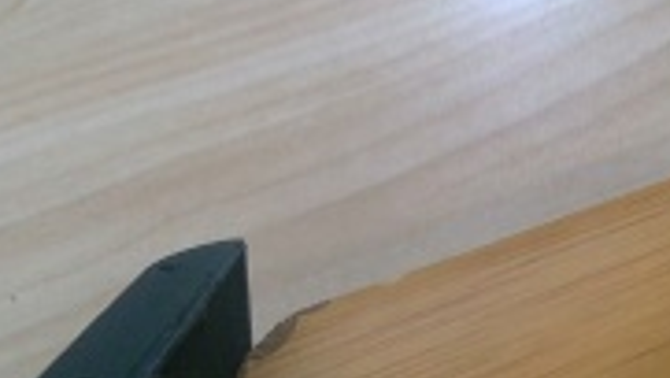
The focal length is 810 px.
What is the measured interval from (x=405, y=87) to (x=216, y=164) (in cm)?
5.4

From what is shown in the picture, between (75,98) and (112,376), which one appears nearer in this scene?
(112,376)

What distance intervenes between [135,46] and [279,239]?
0.080 m

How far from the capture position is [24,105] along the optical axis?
22.6 cm

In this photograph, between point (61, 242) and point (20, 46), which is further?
point (20, 46)

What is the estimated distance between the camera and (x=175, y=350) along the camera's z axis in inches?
2.88

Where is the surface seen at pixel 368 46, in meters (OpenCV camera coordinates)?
(0.010, -0.040, 0.229)

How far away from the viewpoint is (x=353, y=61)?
22.5 centimetres

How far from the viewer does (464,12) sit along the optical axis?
0.768ft

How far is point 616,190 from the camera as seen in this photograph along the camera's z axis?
0.191 m

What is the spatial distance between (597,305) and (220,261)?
0.042 meters

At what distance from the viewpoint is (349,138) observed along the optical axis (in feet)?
0.686

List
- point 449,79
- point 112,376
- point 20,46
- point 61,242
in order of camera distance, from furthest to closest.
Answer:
1. point 20,46
2. point 449,79
3. point 61,242
4. point 112,376

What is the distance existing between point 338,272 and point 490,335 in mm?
101

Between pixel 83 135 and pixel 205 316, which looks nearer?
pixel 205 316

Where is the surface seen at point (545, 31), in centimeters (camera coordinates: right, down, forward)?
(6.1, -4.5, 22.7)

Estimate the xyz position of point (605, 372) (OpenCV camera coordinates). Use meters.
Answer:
(0.030, 0.020, 0.084)

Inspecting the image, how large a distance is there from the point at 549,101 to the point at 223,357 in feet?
0.489

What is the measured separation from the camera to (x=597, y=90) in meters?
0.212

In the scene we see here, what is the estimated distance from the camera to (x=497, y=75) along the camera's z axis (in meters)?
0.218

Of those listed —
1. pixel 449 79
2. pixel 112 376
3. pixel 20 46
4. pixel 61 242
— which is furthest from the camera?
pixel 20 46

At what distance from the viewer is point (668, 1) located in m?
0.230
